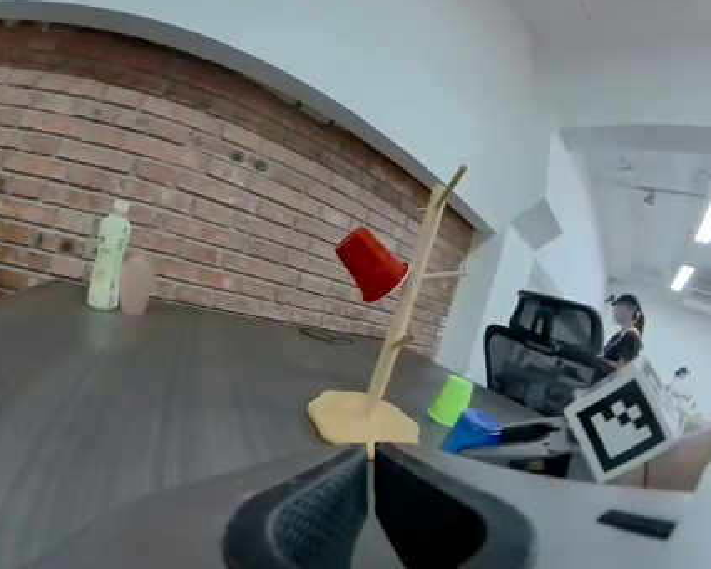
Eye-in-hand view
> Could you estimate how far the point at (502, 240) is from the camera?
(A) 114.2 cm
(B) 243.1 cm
(A) 114.2 cm
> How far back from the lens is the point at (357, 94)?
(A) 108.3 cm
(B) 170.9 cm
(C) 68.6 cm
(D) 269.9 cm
(C) 68.6 cm
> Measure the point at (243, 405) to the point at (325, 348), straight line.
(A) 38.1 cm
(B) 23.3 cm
(A) 38.1 cm
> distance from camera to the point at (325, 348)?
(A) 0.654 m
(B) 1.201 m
(A) 0.654 m
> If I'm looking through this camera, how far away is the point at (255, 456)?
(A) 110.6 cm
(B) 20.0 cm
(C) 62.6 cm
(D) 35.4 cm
(B) 20.0 cm
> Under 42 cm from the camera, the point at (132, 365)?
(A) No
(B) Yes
(B) Yes
